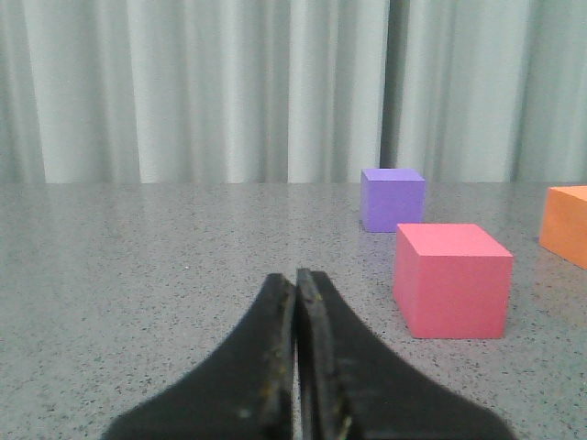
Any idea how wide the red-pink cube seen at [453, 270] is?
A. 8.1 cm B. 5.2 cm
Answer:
A. 8.1 cm
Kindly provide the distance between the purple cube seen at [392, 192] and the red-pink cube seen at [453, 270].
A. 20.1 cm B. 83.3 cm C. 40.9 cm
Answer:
A. 20.1 cm
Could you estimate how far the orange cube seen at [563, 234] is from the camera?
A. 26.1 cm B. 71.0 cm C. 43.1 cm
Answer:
C. 43.1 cm
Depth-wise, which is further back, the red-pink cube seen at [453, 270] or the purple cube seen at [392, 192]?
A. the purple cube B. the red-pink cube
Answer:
A. the purple cube
